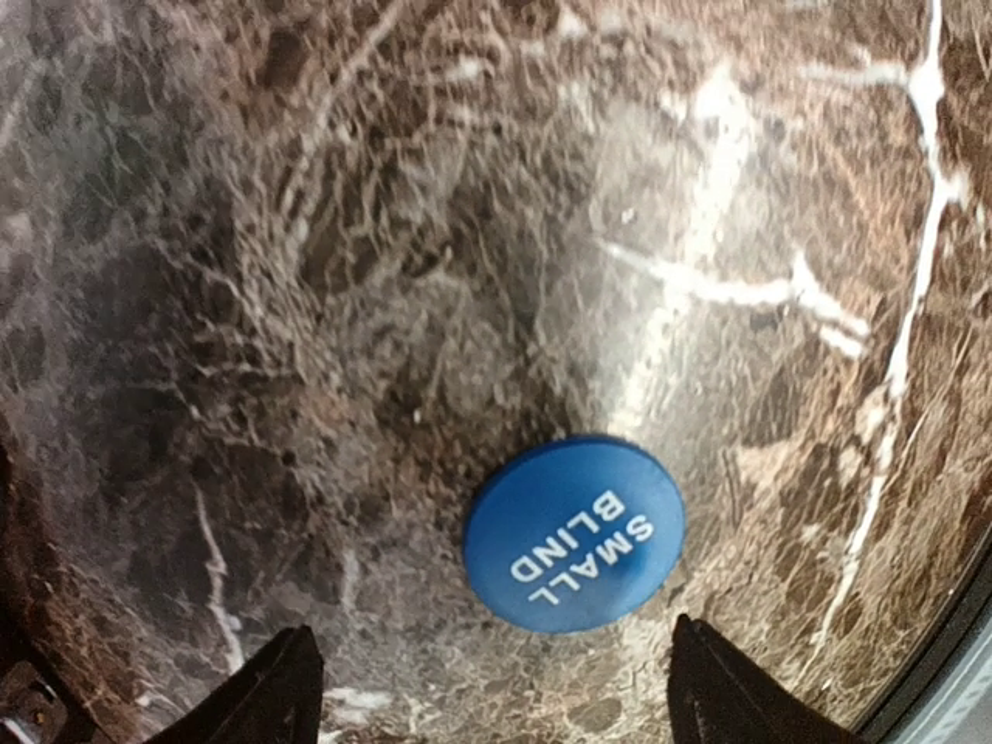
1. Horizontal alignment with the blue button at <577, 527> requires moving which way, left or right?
right
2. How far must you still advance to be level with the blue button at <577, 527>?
0.020m
